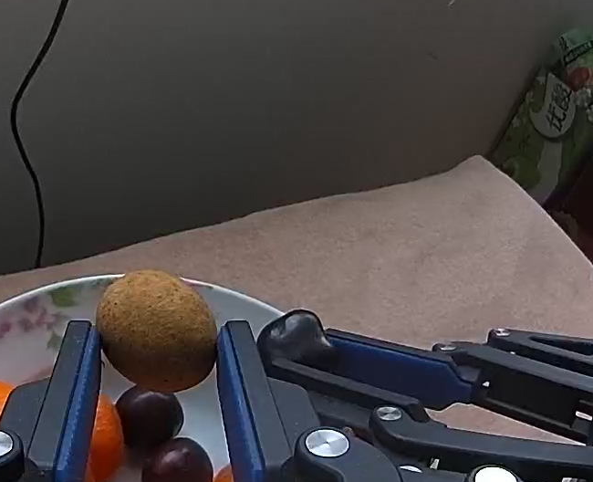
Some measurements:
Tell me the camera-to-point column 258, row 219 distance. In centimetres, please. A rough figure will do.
30
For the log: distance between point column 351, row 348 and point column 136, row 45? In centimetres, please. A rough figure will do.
25
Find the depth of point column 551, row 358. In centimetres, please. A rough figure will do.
18
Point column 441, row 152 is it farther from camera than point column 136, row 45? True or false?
True
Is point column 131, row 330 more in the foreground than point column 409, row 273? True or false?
True
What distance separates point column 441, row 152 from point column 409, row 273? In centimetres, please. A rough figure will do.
44
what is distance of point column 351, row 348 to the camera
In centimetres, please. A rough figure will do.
19
